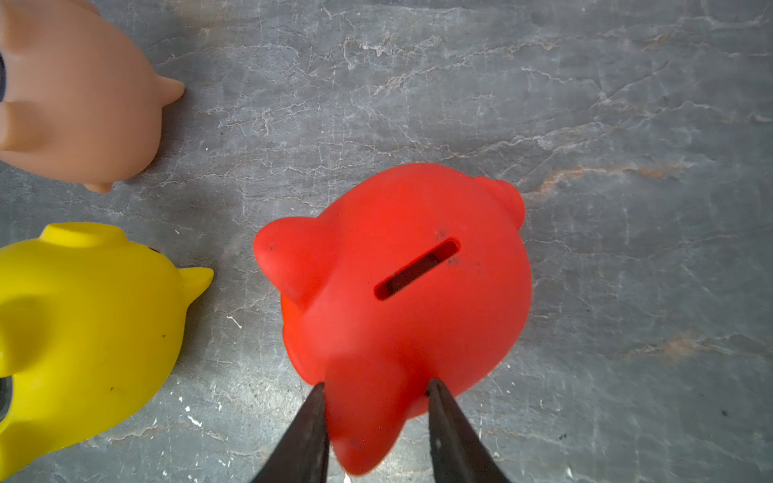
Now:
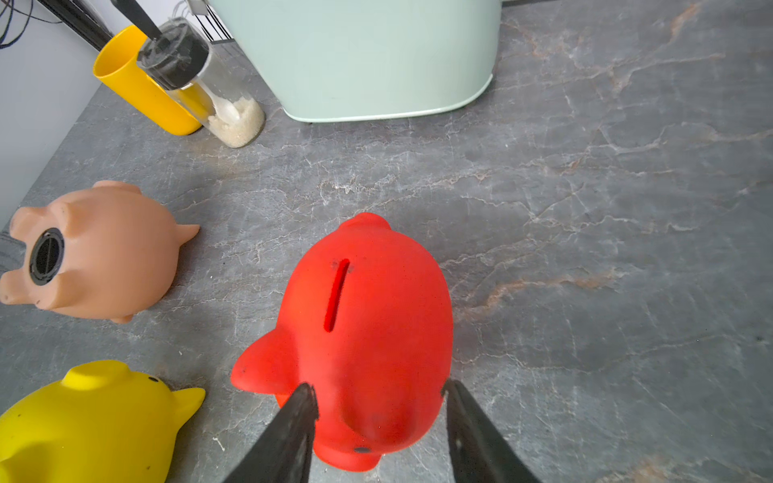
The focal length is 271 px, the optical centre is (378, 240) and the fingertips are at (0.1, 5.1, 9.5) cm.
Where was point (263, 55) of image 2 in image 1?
out of view
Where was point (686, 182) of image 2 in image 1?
out of view
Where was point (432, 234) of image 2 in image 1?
[483, 111]
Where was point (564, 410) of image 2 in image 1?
[608, 292]
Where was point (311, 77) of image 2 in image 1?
out of view
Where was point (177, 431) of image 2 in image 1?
[187, 307]
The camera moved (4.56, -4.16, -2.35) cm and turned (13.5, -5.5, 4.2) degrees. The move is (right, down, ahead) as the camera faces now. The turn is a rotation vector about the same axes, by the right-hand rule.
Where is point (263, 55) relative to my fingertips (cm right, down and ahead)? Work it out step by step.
Match in image 1: out of view, so can't triangulate
Estimated depth ≈ 23.5 cm
Right of the camera ≈ -9.9 cm
Down from the camera ≈ -15.0 cm
Offset = (right, down, depth) − fingertips = (-9.9, -15.0, 23.5) − (0.1, 5.1, 9.5) = (-10.0, -20.1, 14.0) cm
Would closing now pinch that exact spot? no
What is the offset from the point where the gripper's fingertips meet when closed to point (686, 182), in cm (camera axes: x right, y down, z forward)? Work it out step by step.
Match in image 1: out of view, so can't triangulate
Estimated depth ≈ 18.7 cm
Right of the camera ≈ 21.4 cm
Down from the camera ≈ -3.8 cm
Offset = (right, down, depth) − fingertips = (21.4, -3.8, 18.7) − (0.1, 5.1, 9.5) = (21.3, -8.9, 9.2) cm
Would closing now pinch that exact spot? no
